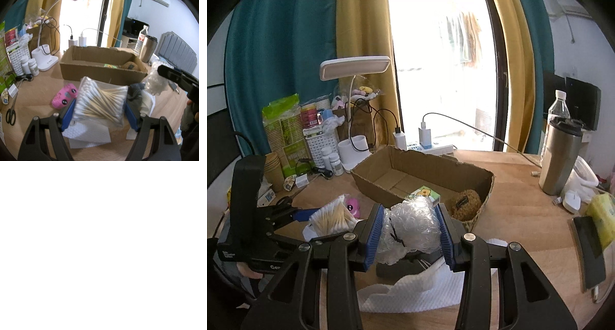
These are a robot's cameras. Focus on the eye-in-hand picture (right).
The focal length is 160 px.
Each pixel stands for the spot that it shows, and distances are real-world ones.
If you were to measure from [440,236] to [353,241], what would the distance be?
0.183 feet

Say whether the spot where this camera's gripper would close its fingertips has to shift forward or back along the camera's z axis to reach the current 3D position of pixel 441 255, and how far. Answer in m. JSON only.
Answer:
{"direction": "forward", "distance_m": 0.048}

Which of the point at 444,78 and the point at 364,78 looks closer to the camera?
the point at 364,78

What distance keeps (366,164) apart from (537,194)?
1.304 ft

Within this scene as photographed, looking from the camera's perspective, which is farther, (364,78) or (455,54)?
(455,54)

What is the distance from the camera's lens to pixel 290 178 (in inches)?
14.93

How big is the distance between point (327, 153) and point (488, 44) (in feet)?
5.425

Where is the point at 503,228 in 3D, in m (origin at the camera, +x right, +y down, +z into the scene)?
(0.162, 0.107, 0.217)

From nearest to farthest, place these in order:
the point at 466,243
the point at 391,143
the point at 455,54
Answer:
the point at 466,243 → the point at 391,143 → the point at 455,54

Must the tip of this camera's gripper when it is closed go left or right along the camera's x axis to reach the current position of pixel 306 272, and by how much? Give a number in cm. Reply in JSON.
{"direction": "left", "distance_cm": 4.5}

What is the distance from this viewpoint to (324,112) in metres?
0.412

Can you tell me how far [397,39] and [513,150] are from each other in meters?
1.686

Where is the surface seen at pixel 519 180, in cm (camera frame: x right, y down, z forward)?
(26.9, 3.6, 31.1)

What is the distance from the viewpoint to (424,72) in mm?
1643

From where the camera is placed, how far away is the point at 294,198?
344 mm

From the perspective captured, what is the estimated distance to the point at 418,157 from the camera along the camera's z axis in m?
0.344

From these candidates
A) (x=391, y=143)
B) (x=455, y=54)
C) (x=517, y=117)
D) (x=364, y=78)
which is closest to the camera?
(x=364, y=78)

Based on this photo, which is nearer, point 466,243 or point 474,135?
point 466,243

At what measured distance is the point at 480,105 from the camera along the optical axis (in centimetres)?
149.5

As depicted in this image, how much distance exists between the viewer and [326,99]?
1.838ft

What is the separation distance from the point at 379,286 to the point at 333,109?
0.535 metres

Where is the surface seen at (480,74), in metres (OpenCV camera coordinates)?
(0.720, -0.924, 1.254)

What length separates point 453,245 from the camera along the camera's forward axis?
0.226ft

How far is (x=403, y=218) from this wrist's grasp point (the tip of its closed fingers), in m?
0.022

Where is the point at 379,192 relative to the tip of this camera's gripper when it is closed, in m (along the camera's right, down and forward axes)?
(-0.053, 0.010, 0.140)

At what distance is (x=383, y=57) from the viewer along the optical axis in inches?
10.75

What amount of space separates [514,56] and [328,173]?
1.053 metres
